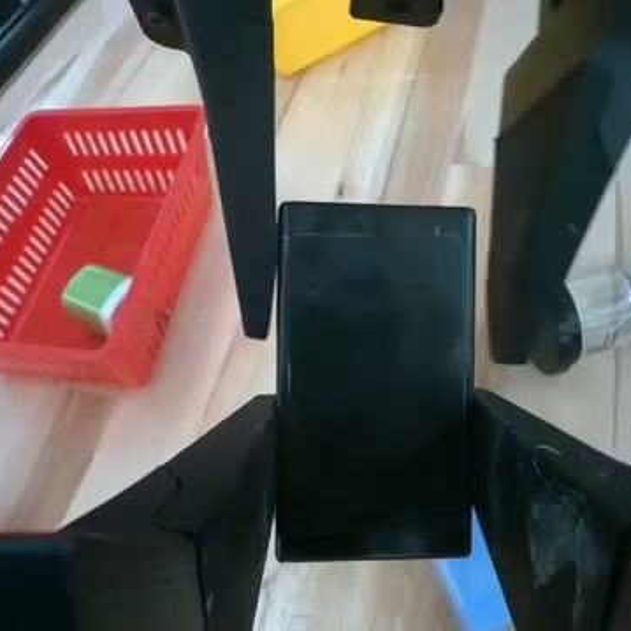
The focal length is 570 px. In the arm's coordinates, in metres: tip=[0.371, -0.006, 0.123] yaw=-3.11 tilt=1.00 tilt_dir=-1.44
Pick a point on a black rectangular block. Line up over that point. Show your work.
Black rectangular block: at (373, 348)
Going straight down, the gripper lands at: (376, 419)
Gap right in the image ~ 0.002 m
Gap up in the image ~ 0.004 m
Image right, in the arm's axes = (cos(yaw), sin(yaw)) = (cos(-3.11), sin(-3.11)) = (-1.000, -0.032)
Image up, in the arm's axes = (-sin(yaw), cos(yaw)) = (0.032, -1.000)
Move = gap right * image right + gap up * image up = 0.002 * (-1.000, -0.032) + 0.004 * (0.032, -1.000) = (-0.002, -0.004) m
New position = tip + move = (0.371, -0.006) + (-0.002, -0.004) = (0.369, -0.010) m
Distance to move = sqrt((-0.002)**2 + (-0.004)**2) = 0.004 m
Lined up before the move (within 0.02 m)? 0.004 < 0.02, so yes
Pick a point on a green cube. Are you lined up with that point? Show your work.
Green cube: at (95, 297)
Going straight down, the gripper lands at: (376, 419)
Gap right in the image ~ -0.135 m
Gap up in the image ~ 0.120 m
Image right, in the arm's axes = (cos(yaw), sin(yaw)) = (cos(-3.11), sin(-3.11)) = (-1.000, -0.032)
Image up, in the arm's axes = (-sin(yaw), cos(yaw)) = (0.032, -1.000)
Move = gap right * image right + gap up * image up = -0.135 * (-1.000, -0.032) + 0.120 * (0.032, -1.000) = (0.139, -0.116) m
New position = tip + move = (0.371, -0.006) + (0.139, -0.116) = (0.510, -0.122) m
Distance to move = sqrt(0.139**2 + (-0.116)**2) = 0.181 m
Lined up (within 0.02 m)? 0.181 >= 0.02, so no
